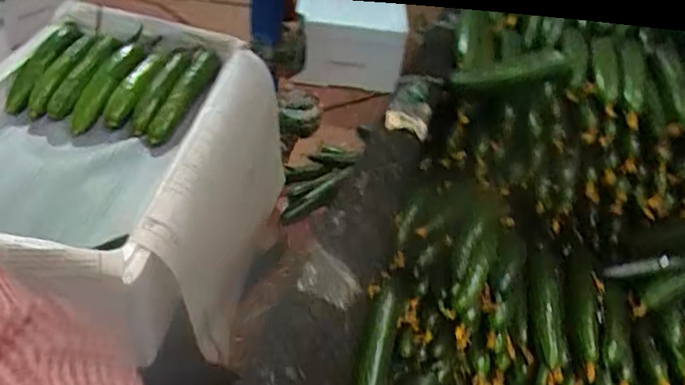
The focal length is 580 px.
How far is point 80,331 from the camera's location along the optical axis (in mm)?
240

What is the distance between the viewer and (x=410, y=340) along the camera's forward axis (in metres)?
0.640

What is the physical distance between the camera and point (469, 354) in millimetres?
647

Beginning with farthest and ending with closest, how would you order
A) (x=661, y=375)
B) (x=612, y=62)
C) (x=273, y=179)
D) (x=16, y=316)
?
(x=273, y=179), (x=612, y=62), (x=661, y=375), (x=16, y=316)

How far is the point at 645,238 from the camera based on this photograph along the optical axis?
0.687 metres

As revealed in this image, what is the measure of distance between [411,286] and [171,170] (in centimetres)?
28.3

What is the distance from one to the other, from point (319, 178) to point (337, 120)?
30.0 centimetres

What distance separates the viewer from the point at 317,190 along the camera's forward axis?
1.074m

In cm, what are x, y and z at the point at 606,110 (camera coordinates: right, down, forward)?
(28.6, -8.9, 62.6)

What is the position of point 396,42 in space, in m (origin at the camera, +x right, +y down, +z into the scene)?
(0.087, -0.244, 0.940)

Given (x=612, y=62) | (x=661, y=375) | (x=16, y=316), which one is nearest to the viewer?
(x=16, y=316)

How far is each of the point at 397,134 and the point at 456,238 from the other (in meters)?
0.153

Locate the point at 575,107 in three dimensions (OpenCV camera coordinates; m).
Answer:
(0.258, -0.094, 0.640)

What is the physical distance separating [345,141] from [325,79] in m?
0.137

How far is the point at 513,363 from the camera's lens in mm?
640

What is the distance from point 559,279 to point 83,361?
0.568m

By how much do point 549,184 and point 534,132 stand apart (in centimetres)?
6.4

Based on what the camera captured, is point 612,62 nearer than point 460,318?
No

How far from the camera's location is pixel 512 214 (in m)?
0.724

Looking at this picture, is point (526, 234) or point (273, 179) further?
point (273, 179)

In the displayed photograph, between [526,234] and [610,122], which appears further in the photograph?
[526,234]

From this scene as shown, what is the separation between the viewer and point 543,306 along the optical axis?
0.641m

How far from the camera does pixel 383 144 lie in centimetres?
51.0
